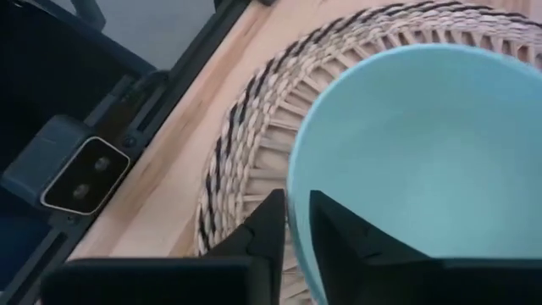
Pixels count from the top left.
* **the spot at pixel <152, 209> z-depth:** 17.2 centimetres
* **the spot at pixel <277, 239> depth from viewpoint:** 6.8 centimetres
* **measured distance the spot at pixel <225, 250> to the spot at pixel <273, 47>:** 18.6 centimetres
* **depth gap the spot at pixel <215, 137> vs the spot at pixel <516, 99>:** 5.7 centimetres
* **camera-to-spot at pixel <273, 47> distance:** 21.4 centimetres
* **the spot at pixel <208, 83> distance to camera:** 20.3 centimetres
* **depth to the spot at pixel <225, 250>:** 6.1 centimetres
